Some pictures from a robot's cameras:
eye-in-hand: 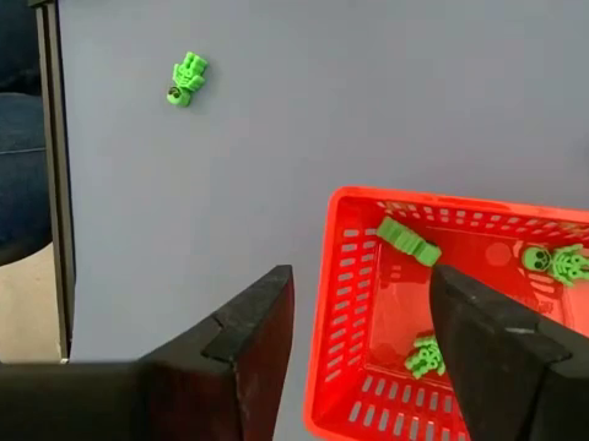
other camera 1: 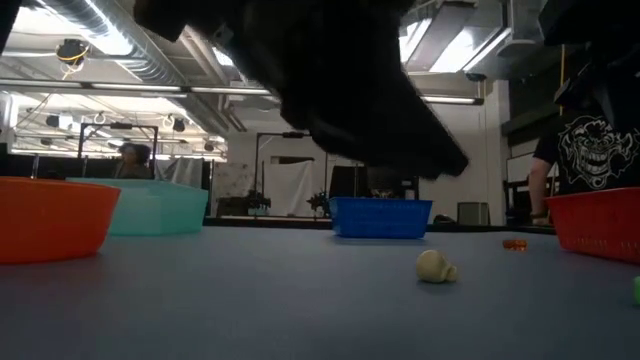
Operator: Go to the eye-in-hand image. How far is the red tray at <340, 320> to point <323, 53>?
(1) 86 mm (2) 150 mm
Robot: (2) 150 mm
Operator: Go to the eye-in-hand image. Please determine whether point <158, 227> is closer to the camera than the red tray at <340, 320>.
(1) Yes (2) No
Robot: (2) No
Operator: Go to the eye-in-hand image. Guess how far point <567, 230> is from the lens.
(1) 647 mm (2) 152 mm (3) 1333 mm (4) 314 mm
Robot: (2) 152 mm
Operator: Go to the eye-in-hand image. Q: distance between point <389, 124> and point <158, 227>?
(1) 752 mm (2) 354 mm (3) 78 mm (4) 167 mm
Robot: (4) 167 mm
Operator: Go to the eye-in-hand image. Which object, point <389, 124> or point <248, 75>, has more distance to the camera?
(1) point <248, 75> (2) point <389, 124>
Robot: (1) point <248, 75>
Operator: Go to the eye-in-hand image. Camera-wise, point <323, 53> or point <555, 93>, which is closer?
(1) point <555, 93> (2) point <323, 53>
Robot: (1) point <555, 93>
